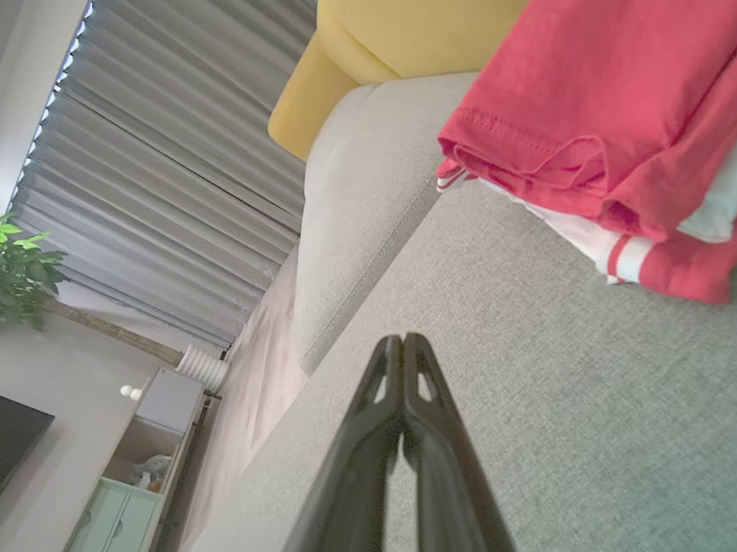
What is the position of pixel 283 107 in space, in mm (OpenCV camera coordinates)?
(-532, -1060, 2811)

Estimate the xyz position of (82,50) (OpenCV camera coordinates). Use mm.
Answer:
(-2036, -1607, 3232)

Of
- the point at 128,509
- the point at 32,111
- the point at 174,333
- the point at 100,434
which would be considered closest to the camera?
the point at 128,509

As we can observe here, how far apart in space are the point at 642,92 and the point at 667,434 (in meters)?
0.118

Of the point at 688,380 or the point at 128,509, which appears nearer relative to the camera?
the point at 688,380

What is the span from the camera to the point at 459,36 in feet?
2.316

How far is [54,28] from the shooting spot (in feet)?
10.222

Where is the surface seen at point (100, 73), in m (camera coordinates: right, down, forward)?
(-1.944, -1.468, 3.293)

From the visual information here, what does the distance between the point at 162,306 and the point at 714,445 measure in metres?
4.345

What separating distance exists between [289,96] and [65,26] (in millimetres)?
1742

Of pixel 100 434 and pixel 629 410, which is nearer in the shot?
pixel 629 410

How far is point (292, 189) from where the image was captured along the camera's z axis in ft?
12.210

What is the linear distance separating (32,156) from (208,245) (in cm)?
140.6

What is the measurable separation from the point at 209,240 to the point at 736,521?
4017 millimetres

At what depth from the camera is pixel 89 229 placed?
12.046ft

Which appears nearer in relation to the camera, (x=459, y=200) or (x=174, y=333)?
(x=459, y=200)

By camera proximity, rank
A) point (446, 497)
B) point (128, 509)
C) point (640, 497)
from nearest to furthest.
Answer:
point (446, 497) < point (640, 497) < point (128, 509)

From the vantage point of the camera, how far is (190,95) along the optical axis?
3.411 metres

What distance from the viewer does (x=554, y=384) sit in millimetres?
163

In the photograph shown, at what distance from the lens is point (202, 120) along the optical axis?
3.477 meters

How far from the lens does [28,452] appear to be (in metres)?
2.283

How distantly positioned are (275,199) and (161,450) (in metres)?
2.125

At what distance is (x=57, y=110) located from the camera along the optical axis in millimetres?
3344
